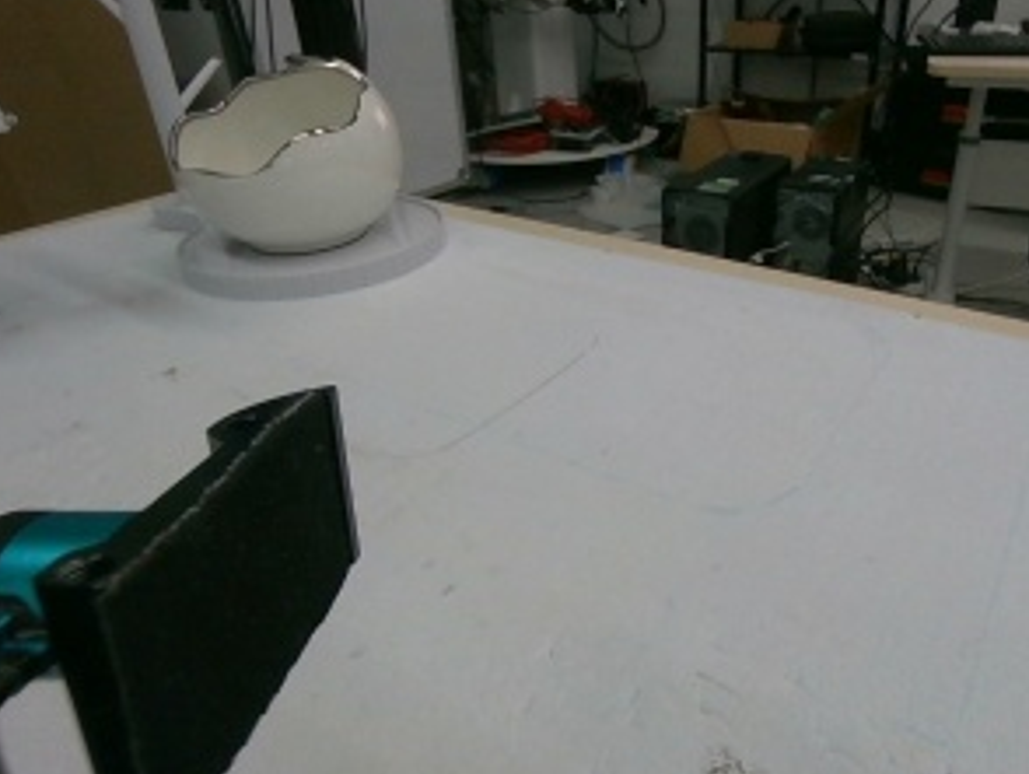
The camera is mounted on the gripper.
> Could you tell me whether the white egg-shaped bowl @ (x=285, y=155) would fit into a gap 22 centimetres wide?
yes
> Work out how far the white egg-shaped bowl @ (x=285, y=155) is from the camera's viewpoint. Give it in centimetres. Roughly is fine. Write numbers in words.
forty-one centimetres
